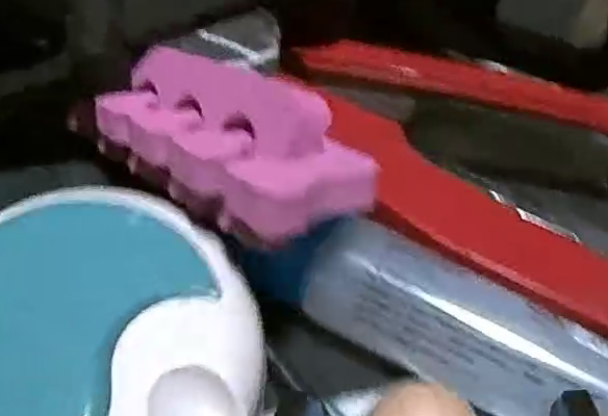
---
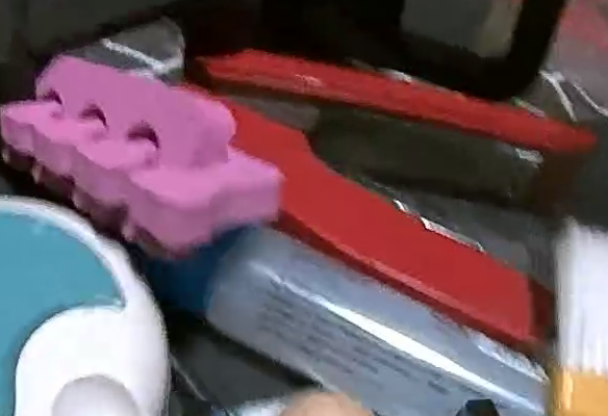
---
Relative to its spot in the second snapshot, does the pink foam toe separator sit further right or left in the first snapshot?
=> Right
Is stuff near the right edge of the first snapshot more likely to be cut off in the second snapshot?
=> No
